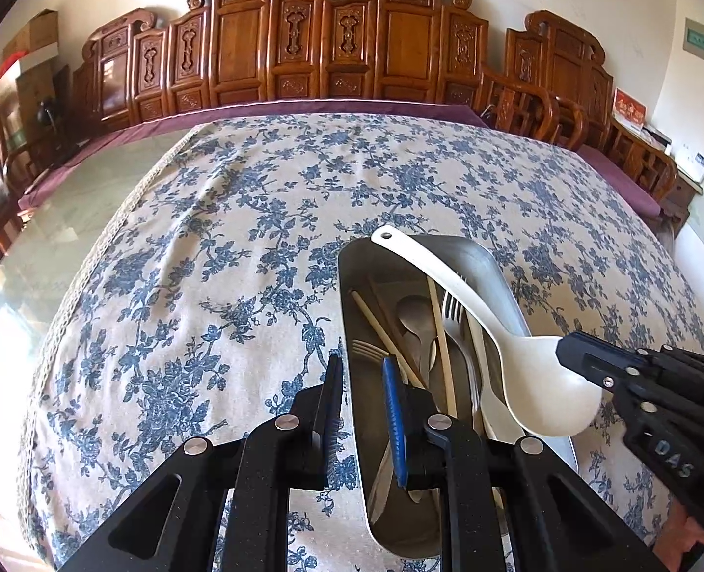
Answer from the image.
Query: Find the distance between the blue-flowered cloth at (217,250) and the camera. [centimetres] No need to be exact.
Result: roughly 29 cm
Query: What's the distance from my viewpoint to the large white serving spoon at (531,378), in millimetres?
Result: roughly 138 mm
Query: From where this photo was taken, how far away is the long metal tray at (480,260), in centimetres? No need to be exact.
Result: roughly 23 cm
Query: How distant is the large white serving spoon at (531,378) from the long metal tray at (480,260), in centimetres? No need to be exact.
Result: roughly 12 cm
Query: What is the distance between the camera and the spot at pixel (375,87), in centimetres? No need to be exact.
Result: roughly 105 cm
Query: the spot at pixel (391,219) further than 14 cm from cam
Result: yes
